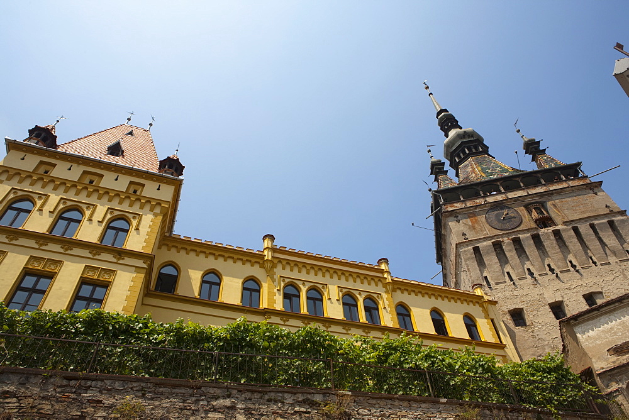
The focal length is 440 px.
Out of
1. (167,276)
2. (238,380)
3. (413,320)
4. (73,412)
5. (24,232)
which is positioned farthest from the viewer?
(413,320)

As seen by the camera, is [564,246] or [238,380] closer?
[238,380]

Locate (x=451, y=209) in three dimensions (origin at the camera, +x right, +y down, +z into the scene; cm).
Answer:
(1190, -8, 3769)

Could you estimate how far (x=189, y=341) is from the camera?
484 inches

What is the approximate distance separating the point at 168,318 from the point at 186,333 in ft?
15.4

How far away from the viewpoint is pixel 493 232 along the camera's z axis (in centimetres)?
3422

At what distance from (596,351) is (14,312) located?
1970cm

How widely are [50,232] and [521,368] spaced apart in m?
17.9

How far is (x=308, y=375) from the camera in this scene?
12445 millimetres

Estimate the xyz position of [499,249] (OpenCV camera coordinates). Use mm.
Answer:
(14082, 2989, 33094)

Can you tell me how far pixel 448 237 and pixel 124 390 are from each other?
31570 millimetres

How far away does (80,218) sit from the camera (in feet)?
56.3

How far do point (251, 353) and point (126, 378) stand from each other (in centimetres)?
349

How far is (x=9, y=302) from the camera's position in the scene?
13.4m

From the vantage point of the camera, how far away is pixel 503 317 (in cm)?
2766

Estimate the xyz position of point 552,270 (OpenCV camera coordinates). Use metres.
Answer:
(16.43, 4.15, 30.05)

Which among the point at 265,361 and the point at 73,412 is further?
the point at 265,361

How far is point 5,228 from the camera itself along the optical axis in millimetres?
15109

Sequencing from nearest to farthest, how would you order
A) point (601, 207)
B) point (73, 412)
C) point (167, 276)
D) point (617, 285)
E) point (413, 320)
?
point (73, 412), point (167, 276), point (413, 320), point (617, 285), point (601, 207)

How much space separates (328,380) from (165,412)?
14.8ft

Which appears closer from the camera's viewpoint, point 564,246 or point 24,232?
point 24,232

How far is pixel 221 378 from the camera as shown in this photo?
460 inches

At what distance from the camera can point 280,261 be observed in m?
20.9
